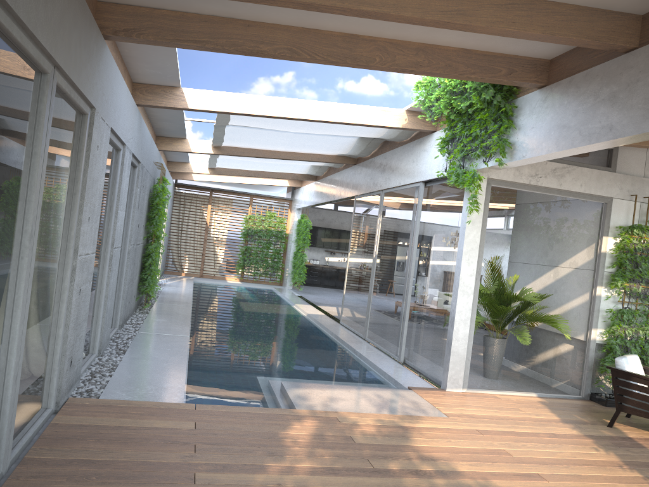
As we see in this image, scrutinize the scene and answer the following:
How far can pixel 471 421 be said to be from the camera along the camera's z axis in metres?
5.67

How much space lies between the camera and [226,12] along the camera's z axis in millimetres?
4764

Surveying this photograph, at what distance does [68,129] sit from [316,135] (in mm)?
6465

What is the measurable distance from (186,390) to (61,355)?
1.59m

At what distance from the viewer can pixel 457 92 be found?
21.1 ft

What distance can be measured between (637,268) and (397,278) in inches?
132

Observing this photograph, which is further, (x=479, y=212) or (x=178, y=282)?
(x=178, y=282)

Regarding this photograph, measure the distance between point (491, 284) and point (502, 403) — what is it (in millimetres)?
1430

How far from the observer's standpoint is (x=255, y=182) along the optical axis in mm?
18367

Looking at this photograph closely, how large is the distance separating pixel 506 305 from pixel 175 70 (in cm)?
493

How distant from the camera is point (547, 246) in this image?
7173 millimetres

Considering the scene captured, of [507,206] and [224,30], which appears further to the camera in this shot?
[507,206]

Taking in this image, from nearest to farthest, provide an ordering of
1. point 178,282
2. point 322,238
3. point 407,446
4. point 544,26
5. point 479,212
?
point 544,26 < point 407,446 < point 479,212 < point 178,282 < point 322,238

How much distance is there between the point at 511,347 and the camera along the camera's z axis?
7.09 meters

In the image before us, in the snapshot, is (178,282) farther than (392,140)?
Yes

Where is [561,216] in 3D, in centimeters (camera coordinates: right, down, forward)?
(304, -35, 720)

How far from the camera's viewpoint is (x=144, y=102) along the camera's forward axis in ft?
23.7

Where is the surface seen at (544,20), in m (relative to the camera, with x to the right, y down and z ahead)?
(1.65, -1.67, 4.22)

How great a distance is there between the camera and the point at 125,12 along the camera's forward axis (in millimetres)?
4679

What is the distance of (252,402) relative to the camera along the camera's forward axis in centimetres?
570

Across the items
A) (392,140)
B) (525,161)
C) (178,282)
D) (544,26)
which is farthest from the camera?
(178,282)

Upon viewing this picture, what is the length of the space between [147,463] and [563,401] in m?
5.38

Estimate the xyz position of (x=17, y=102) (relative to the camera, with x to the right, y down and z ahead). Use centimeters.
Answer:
(-161, -74, 295)
